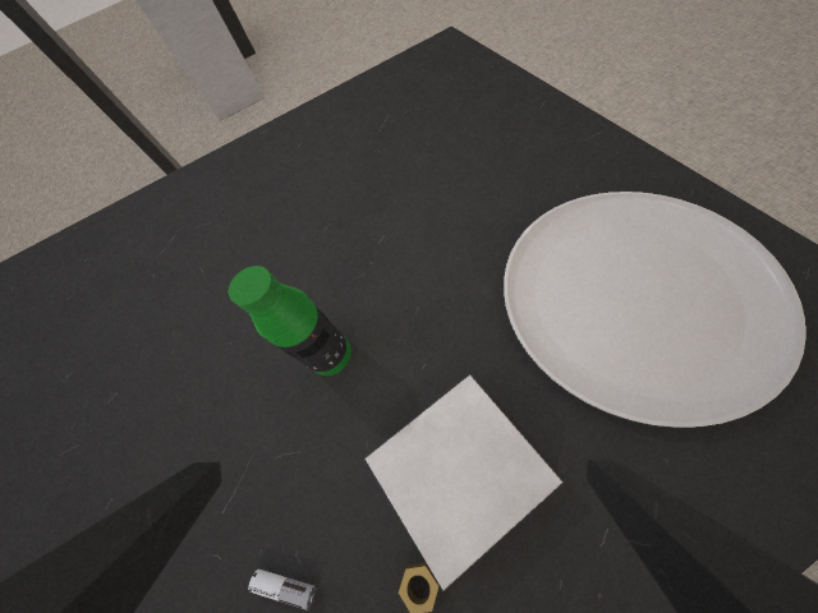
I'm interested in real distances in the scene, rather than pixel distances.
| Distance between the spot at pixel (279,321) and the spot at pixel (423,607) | 8.9 inches |
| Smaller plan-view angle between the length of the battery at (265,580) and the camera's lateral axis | 10° |
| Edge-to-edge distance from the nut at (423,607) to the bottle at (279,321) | 6.7 inches |
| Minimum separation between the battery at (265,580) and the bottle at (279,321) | 6.3 inches |
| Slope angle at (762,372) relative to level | 21° |
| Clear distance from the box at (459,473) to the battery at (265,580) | 3.4 inches |
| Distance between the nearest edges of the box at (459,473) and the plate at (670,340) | 2.1 inches |
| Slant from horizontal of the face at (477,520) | 0° |
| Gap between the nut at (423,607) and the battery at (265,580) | 2.6 inches |
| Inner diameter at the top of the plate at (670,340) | 9.2 inches |
